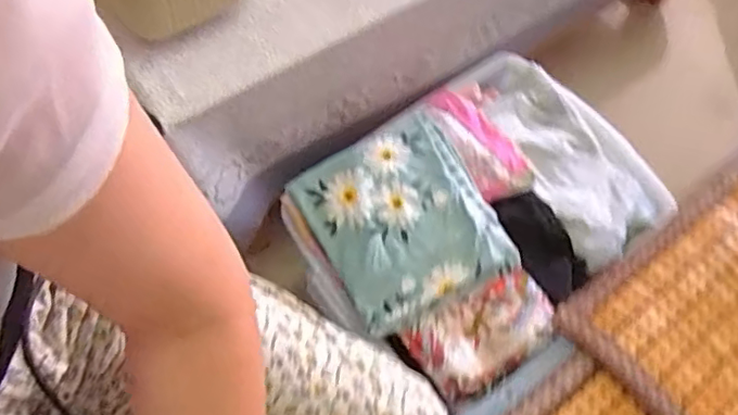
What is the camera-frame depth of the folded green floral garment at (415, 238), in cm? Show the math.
Edges: (345, 148), (437, 303)
Actual size across the line of sight ~ 21.7 cm
Size in the image = sqrt((437 - 345)**2 + (303 - 148)**2) = 180 px
Focal length ~ 620 px
Depth = focal length * actual size / size in the image = 620 * 21.7 / 180 = 74.7 cm
